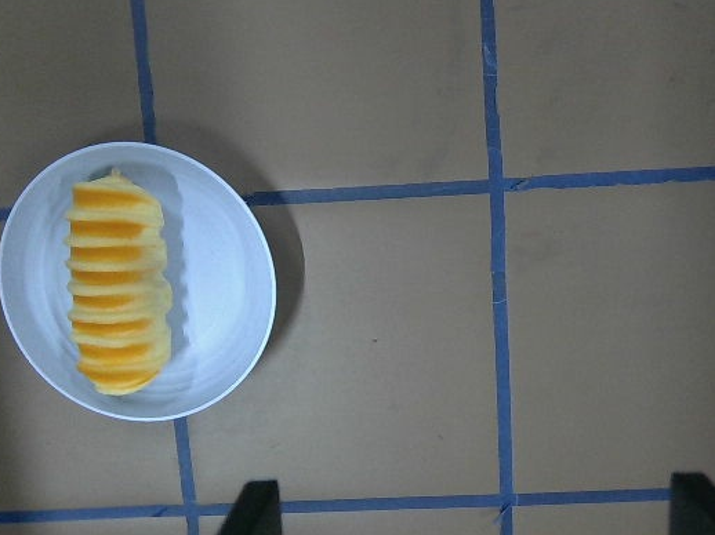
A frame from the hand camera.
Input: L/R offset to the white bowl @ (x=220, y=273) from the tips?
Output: It comes to 16.3 centimeters left.
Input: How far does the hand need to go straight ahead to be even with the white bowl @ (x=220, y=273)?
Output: 31.6 centimeters in the pointing direction.
